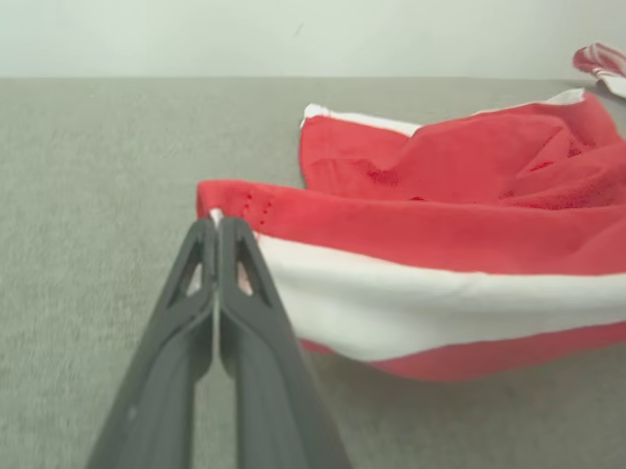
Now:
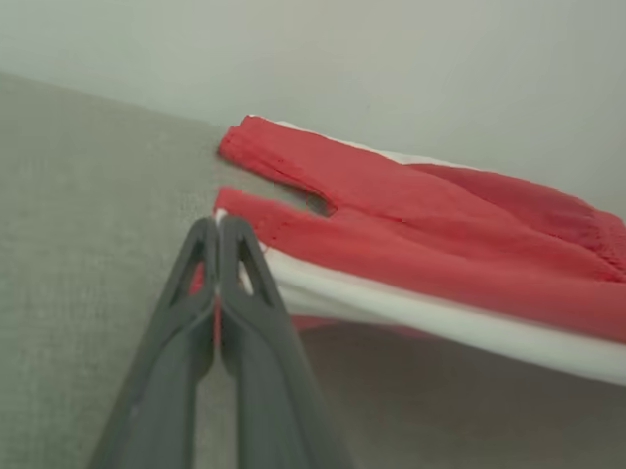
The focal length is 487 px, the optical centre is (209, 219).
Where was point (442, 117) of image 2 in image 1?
[371, 21]
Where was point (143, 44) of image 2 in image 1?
[83, 21]
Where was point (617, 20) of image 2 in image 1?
out of view
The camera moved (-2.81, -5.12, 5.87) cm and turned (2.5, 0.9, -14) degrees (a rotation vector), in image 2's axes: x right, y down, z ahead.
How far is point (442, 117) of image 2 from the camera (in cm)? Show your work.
Match in image 1: (371, 21)
Lens distortion: small
Corrected for the turn = (371, 21) rotated by (-2.5, -0.9, 14) degrees = (400, 89)
Parallax in x = 400 - 442 = -42 px
Pixels from centre = 400 - 209 = 191 px
Depth = (focal length * move right - pixels from centre * move ahead) / parallax = (487 * (-2.81) - 191 * 5.87) / (-42) = (-1368.47 - 1121.17) / (-42) = -2489.64 / (-42) = 59.3 cm
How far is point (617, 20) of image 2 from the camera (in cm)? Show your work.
Match in image 1: out of view, so can't triangulate
Estimated depth: about 53.7 cm
